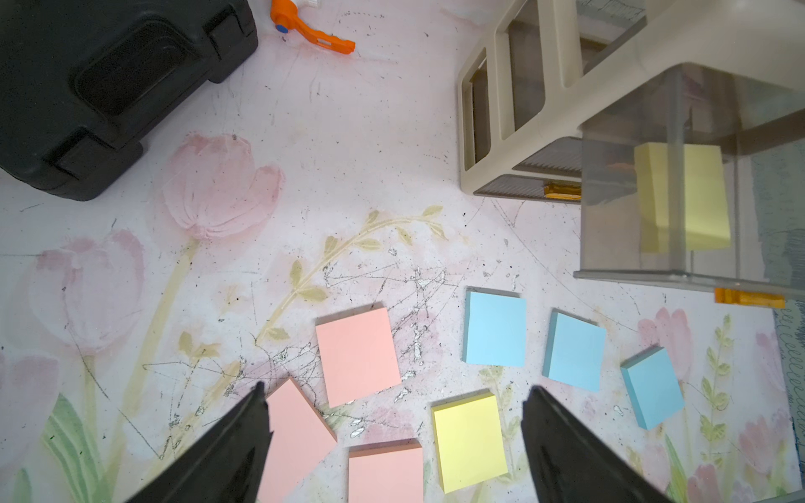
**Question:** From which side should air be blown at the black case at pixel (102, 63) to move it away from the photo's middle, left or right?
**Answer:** right

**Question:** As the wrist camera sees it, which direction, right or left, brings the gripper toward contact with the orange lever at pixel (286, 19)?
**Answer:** left

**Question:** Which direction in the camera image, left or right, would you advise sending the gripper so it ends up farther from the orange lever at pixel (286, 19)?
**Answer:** right

